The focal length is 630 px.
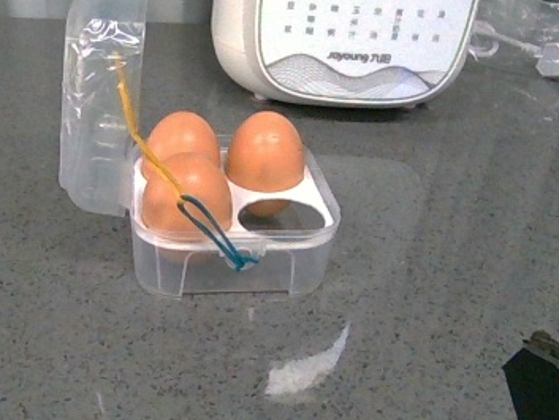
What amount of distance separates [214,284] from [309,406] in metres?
0.076

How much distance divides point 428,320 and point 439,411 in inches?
2.21

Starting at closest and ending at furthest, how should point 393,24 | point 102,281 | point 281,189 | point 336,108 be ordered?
point 102,281, point 281,189, point 393,24, point 336,108

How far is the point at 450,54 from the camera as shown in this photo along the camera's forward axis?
477mm

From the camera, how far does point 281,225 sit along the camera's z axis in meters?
0.313

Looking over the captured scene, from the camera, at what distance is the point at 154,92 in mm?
523

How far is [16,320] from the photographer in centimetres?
26.9

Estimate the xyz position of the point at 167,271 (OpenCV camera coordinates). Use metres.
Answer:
(-0.052, 0.029, 0.289)

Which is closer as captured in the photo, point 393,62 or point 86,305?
point 86,305

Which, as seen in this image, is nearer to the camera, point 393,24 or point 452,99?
point 393,24

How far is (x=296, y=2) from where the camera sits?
0.444 m

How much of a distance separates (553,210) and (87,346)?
301 millimetres

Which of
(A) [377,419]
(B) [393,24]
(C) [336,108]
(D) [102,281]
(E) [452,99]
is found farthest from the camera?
(E) [452,99]

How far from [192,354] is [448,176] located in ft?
0.804

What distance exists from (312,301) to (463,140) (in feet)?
0.801

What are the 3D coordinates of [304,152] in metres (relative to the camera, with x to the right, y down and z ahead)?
(0.013, -0.032, 0.358)

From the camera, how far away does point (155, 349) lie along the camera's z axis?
0.266 metres

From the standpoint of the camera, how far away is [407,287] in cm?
32.7

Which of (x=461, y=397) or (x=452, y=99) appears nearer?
(x=461, y=397)

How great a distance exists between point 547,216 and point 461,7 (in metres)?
0.157

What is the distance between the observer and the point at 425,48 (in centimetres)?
47.0

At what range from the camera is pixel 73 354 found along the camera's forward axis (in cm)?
25.7

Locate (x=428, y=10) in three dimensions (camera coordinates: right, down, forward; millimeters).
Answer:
(102, -138, 457)
